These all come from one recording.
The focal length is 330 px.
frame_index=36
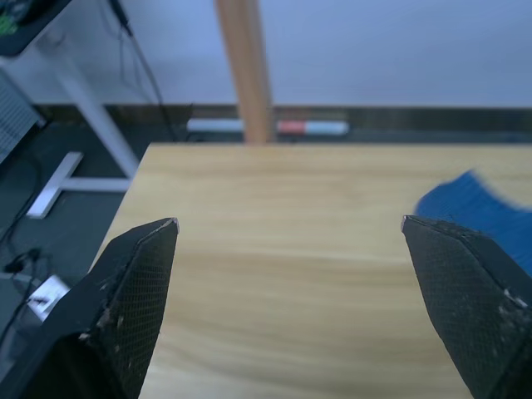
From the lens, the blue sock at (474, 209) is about 226 mm away.
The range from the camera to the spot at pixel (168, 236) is 95 mm.
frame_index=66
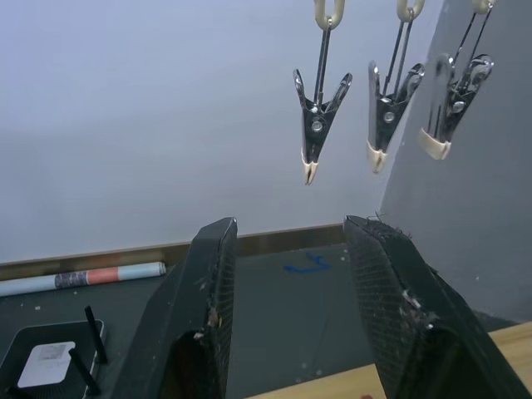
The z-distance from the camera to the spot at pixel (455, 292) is 64 mm.
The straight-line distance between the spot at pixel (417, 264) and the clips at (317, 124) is 169 mm.
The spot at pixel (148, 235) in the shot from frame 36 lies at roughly 81 mm from the camera.
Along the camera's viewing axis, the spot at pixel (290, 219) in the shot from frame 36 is 244 mm out.
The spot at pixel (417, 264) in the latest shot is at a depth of 68 mm.
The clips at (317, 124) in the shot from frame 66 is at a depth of 225 mm.
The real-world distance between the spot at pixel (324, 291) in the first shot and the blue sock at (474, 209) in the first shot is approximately 124 mm.
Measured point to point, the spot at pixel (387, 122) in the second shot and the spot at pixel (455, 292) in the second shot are 181 mm apart.
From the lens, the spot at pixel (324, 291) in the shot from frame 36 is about 205 mm away.
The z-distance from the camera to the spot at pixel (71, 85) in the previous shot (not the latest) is 821 mm.
